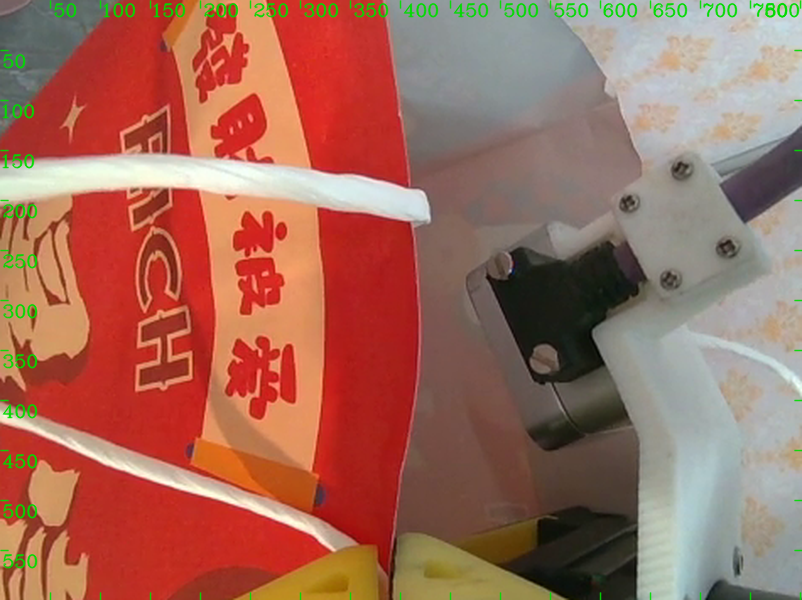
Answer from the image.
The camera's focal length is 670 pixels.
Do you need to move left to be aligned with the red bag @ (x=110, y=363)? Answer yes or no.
Yes
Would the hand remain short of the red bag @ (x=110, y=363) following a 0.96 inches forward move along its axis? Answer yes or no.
Yes
